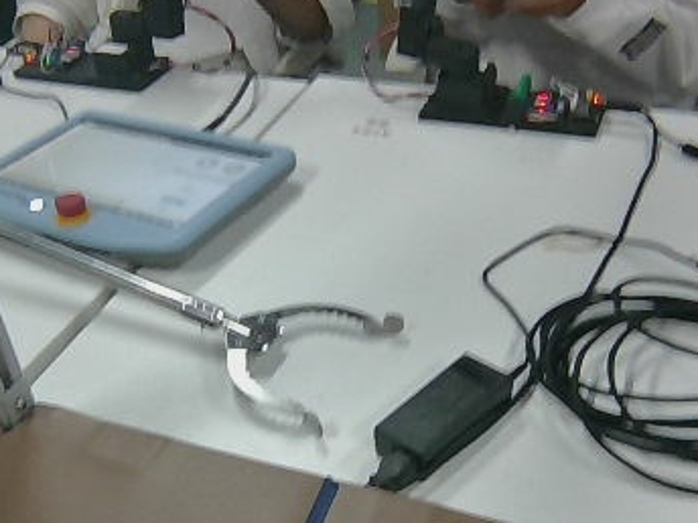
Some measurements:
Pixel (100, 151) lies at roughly 1010 mm from the camera.
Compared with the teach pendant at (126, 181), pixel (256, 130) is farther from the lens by 147 mm.
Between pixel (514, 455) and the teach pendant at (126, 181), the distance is 496 mm.
